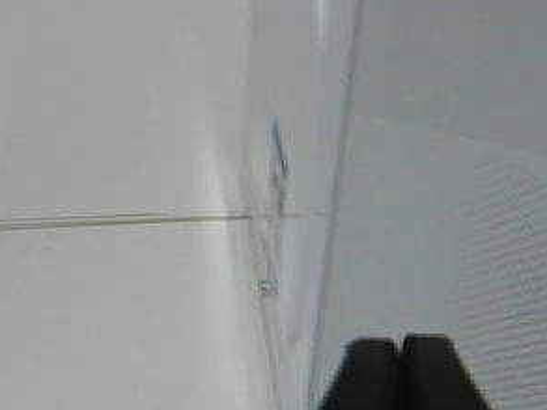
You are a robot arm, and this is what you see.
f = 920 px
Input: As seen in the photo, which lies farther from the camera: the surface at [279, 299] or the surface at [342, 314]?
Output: the surface at [279, 299]
